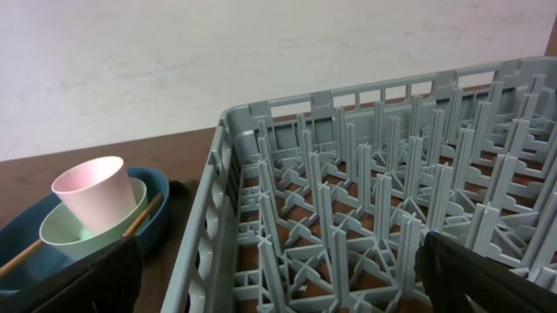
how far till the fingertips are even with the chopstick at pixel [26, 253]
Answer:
0.153 m
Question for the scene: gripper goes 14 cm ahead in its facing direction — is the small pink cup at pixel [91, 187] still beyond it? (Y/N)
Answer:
Y
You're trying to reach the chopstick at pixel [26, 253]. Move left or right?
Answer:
left
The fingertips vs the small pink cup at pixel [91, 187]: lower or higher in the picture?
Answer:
lower
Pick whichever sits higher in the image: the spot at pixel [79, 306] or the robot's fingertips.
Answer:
the robot's fingertips
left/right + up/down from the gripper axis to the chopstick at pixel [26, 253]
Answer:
left by 0.265 m, down by 0.147 m
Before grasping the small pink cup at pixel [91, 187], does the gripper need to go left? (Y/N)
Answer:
Y
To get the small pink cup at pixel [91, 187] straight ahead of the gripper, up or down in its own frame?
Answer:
down
